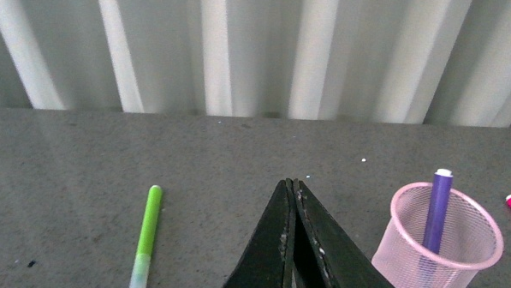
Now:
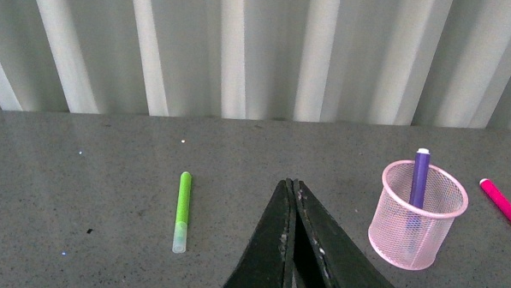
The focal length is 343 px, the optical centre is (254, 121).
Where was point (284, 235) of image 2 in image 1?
on the gripper
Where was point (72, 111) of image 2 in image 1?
[34, 107]
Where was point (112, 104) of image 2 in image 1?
[81, 98]
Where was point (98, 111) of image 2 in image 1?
[63, 106]
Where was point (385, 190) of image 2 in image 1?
[394, 223]
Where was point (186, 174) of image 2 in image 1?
[155, 188]
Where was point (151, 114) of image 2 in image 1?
[125, 110]
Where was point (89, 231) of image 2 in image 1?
[31, 263]
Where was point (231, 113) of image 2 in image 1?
[216, 109]
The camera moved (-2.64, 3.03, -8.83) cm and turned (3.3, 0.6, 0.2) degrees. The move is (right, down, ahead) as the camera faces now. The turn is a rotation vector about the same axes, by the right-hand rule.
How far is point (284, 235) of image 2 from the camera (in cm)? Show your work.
Same point in image 1: it moves with the camera, so can't triangulate
Estimated depth ≈ 7.4 cm
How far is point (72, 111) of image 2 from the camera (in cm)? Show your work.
Same point in image 1: (34, 107)
Lens distortion: small
Corrected for the turn = (34, 107) rotated by (-3.3, -0.6, -0.2) degrees = (29, 128)
Disparity in x = 29 - 72 = -43 px
Pixels from centre = 29 - 254 = -225 px
Depth = (focal length * move right - pixels from centre * move ahead) / disparity = (343 * (-2.64) - (-225) * (-8.83)) / (-43) = (-905.52 - 1986.75) / (-43) = -2892.27 / (-43) = 67.3 cm
